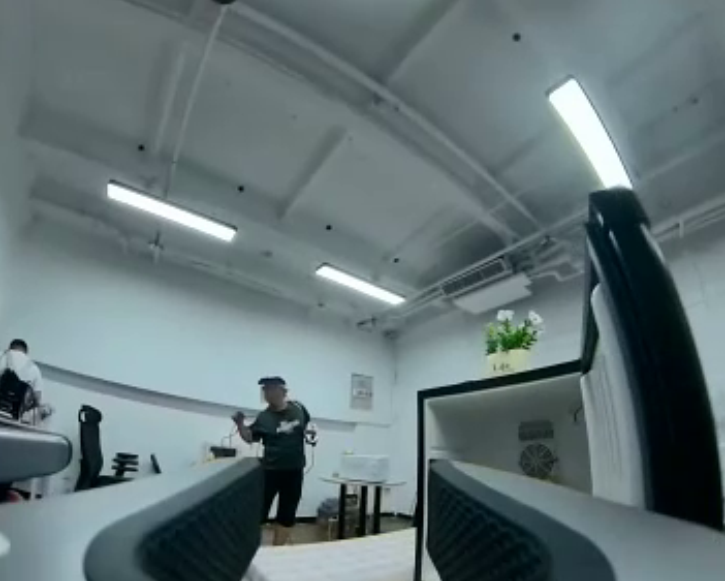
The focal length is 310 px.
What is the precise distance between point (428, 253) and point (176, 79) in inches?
130.28

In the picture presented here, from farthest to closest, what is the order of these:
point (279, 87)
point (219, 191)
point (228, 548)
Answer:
point (219, 191) → point (279, 87) → point (228, 548)

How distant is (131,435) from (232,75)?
3.693 meters

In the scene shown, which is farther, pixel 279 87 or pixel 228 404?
pixel 228 404

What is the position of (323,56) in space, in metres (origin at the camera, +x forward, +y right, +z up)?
(1.900, -0.249, 1.626)

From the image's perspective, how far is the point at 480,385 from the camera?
0.633m

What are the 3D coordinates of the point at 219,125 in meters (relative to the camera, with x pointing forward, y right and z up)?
(2.457, -1.238, 1.489)

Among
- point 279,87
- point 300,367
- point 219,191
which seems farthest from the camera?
point 300,367

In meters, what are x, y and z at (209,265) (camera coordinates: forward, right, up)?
(3.585, -1.874, 0.326)

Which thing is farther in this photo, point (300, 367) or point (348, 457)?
point (300, 367)

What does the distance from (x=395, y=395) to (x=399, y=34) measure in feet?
15.785

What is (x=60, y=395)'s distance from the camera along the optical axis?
2.406m

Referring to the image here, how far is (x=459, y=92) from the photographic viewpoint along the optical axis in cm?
230.5

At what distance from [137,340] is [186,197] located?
5.799ft

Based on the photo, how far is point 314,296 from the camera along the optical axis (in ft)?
14.448

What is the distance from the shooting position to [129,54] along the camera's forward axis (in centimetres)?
175.5

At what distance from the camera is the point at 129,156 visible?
8.419ft

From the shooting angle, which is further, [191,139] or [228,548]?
[191,139]

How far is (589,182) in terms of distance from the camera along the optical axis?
293.0cm

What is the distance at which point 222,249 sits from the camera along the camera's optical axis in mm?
3673

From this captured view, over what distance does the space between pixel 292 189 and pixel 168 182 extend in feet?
4.057

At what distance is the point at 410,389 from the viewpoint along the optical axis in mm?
4868

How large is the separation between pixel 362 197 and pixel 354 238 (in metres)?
0.690
